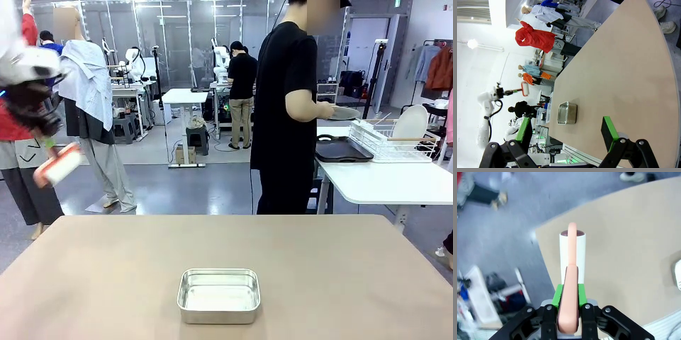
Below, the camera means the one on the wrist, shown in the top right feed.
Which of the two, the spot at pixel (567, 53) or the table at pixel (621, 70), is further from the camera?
spot at pixel (567, 53)

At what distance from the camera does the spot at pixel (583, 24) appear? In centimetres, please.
244.1

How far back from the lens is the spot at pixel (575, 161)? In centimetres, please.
84.3

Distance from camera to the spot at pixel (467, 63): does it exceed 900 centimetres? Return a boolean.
false

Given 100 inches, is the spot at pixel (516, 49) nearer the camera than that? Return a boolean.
false

